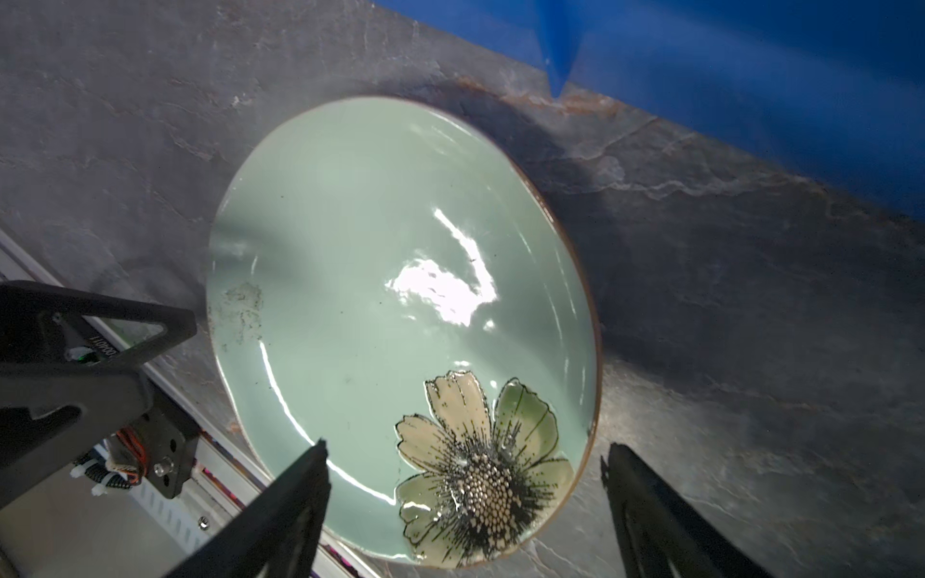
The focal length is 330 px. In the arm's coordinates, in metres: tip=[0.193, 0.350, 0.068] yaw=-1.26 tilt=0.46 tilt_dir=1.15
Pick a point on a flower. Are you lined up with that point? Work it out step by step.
Flower: pixel (493, 482)
Spot straight below the gripper: (503, 386)
Offset right in the picture ≈ -0.003 m
Offset up in the picture ≈ -0.043 m
Picture right, in the arm's axes = (cos(yaw), sin(yaw)) = (cos(-1.26), sin(-1.26)) = (0.306, -0.952)
Picture up, in the arm's axes = (-sin(yaw), cos(yaw)) = (0.952, 0.306)
Move = offset right * picture right + offset up * picture up = -0.003 * (0.306, -0.952) + (-0.043) * (0.952, 0.306) = (-0.042, -0.010) m
Goal = tip + move = (0.193, 0.350) + (-0.042, -0.010) = (0.151, 0.340) m
Distance to move = sqrt((-0.042)^2 + (-0.010)^2) = 0.043 m
Lined up (within 0.02 m)? 0.043 >= 0.02, so no
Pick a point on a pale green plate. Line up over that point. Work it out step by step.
Pale green plate: pixel (393, 269)
Spot straight below the gripper: (503, 386)
Offset right in the picture ≈ -0.052 m
Offset up in the picture ≈ 0.045 m
Picture right, in the arm's axes = (cos(yaw), sin(yaw)) = (cos(-1.26), sin(-1.26)) = (0.306, -0.952)
Picture up, in the arm's axes = (-sin(yaw), cos(yaw)) = (0.952, 0.306)
Move = offset right * picture right + offset up * picture up = -0.052 * (0.306, -0.952) + 0.045 * (0.952, 0.306) = (0.027, 0.063) m
Goal = tip + move = (0.193, 0.350) + (0.027, 0.063) = (0.220, 0.413) m
Distance to move = sqrt(0.027^2 + 0.063^2) = 0.069 m
Lined up already (within 0.02 m)? 0.069 >= 0.02, so no
